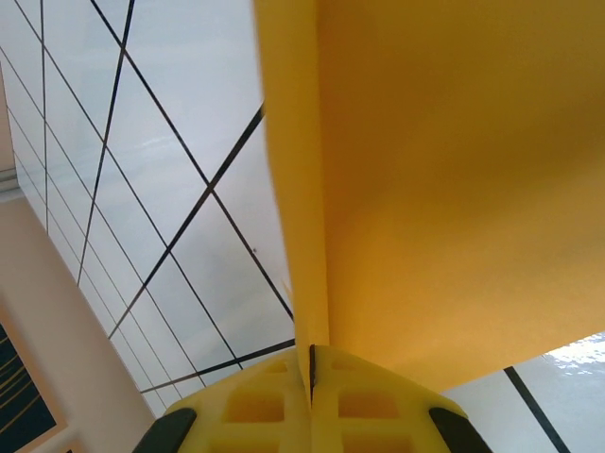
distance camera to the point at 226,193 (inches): 8.0
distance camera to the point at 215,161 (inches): 7.8
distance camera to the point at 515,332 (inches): 4.7
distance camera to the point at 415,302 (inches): 5.4
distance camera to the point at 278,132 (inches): 6.1
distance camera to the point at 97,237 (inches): 16.3
